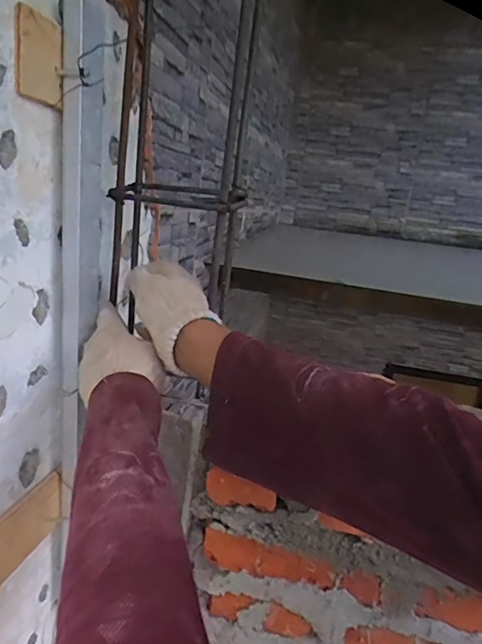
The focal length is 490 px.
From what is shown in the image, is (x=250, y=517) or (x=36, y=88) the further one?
(x=250, y=517)

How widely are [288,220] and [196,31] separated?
3.668ft

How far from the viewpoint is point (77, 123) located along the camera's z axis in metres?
0.44

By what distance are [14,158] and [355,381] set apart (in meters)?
0.32

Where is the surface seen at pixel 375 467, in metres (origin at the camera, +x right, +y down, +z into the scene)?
(0.086, 0.093, 0.318)

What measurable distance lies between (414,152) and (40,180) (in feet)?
4.98

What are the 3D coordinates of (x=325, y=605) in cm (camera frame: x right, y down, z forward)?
(9.1, 30.4, 53.8)

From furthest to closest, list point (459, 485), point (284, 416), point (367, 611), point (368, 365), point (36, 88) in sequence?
point (368, 365) > point (367, 611) > point (36, 88) > point (284, 416) > point (459, 485)

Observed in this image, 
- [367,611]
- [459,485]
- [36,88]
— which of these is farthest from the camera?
[367,611]

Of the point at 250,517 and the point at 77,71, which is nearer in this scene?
the point at 77,71

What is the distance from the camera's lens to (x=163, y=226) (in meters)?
0.72

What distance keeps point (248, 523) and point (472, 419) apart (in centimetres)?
31.0

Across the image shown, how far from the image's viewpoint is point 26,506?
0.48 m

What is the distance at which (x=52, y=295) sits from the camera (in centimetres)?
48.2

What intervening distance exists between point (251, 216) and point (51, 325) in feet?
3.10

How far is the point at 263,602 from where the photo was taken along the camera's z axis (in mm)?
553

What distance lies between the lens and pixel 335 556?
20.89 inches

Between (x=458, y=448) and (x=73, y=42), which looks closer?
(x=458, y=448)

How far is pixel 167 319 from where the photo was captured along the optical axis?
1.479 feet

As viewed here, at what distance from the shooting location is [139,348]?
45.7 centimetres

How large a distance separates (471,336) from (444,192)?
1.687 feet

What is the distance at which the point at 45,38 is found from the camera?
0.40 metres

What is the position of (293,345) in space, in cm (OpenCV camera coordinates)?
(20.9, 9.5, 197.3)
